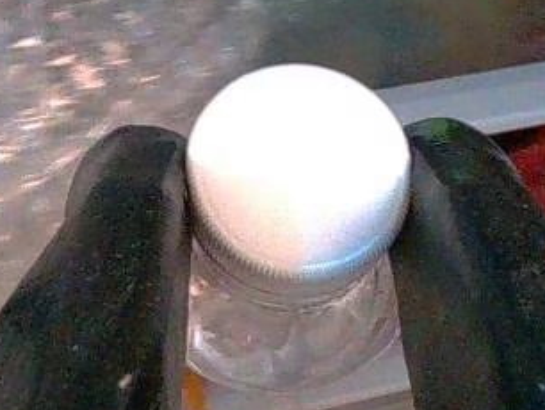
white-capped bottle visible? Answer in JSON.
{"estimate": true}

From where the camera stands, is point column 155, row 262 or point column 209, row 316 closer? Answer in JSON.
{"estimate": "point column 155, row 262"}

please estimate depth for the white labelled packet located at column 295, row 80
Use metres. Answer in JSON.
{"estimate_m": null}

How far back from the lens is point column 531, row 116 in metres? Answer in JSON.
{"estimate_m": 0.335}

